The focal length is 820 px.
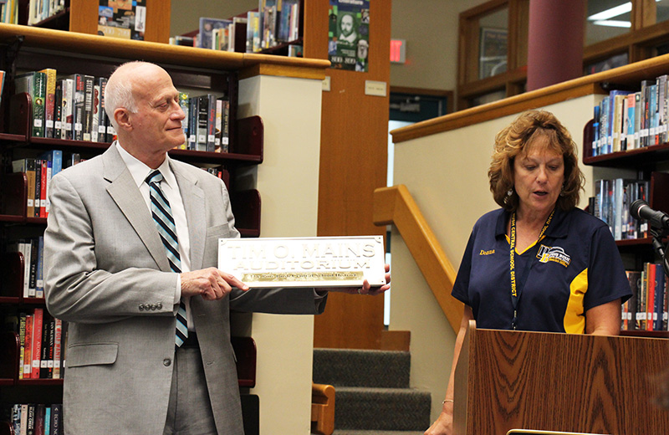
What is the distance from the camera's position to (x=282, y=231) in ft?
13.0

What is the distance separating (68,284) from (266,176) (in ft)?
6.21

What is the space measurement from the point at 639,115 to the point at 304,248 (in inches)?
87.1

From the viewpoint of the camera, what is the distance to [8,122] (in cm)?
370

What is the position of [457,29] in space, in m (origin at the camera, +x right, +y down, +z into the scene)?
(1.47, -2.26, 9.86)

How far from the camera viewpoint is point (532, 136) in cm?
243

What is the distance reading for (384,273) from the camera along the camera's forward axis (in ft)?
7.33

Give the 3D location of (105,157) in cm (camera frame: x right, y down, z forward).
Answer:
(-66, -17, 236)

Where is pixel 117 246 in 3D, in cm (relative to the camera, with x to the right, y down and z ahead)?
(-58, 8, 221)

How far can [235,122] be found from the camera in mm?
4035

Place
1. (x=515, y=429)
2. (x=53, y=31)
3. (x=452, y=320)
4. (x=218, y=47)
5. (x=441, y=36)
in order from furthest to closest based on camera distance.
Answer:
(x=441, y=36)
(x=218, y=47)
(x=452, y=320)
(x=53, y=31)
(x=515, y=429)

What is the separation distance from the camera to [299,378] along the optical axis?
3955mm

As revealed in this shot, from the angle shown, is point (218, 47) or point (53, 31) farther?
point (218, 47)

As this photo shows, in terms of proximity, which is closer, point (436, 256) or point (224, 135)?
point (224, 135)

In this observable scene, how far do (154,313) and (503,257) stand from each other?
1.01 metres

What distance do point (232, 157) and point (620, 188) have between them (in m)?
1.84

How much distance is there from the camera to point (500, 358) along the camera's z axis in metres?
1.67

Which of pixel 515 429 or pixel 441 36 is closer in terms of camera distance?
pixel 515 429

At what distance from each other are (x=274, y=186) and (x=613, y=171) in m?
1.70

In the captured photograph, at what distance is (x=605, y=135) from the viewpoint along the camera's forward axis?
3.95 m

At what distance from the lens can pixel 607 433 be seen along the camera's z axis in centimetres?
165

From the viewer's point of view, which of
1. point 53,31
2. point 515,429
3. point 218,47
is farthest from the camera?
point 218,47

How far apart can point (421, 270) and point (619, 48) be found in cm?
380
